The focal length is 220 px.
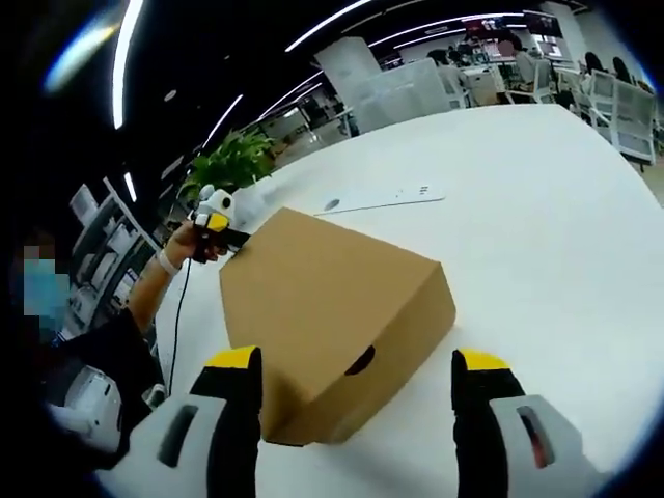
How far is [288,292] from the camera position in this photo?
0.591 feet

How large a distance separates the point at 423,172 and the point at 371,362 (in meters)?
0.39

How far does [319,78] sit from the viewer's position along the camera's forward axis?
4230 mm

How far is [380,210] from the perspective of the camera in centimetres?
37.7

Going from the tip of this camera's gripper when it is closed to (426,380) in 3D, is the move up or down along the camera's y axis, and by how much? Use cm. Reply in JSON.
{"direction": "down", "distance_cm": 5.5}

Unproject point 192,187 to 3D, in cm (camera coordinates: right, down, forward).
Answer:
(-57.4, -24.6, 63.3)

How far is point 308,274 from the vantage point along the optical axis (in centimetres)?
18.4

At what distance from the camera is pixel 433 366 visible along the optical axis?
164mm

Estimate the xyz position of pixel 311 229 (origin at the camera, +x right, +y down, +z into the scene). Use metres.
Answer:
(-0.040, -0.026, 0.240)

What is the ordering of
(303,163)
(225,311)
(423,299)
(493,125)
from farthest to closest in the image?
(303,163) > (493,125) > (225,311) > (423,299)

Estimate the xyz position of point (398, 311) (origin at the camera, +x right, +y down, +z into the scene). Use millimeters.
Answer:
(29, 33, 117)

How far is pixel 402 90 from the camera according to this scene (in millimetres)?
743

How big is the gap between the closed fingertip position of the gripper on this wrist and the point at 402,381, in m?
0.07

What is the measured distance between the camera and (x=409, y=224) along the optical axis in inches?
12.35

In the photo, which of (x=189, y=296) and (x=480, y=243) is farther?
(x=189, y=296)

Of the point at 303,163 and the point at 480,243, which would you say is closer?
the point at 480,243

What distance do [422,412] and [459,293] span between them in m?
0.12

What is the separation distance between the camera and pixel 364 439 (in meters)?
0.14

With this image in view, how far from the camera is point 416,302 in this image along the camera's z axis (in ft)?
0.40

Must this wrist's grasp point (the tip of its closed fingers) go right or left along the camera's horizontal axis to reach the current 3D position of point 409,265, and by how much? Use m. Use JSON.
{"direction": "right", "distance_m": 0.028}

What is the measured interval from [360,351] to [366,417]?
0.304ft

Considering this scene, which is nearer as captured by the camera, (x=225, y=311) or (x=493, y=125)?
(x=225, y=311)

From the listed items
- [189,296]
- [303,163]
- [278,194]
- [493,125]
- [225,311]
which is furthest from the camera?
[303,163]

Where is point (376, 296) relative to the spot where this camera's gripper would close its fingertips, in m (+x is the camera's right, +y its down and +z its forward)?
(0.006, -0.029, 0.005)

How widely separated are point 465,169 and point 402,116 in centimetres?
65.5

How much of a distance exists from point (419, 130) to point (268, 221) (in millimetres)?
566

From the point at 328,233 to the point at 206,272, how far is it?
25.78 inches
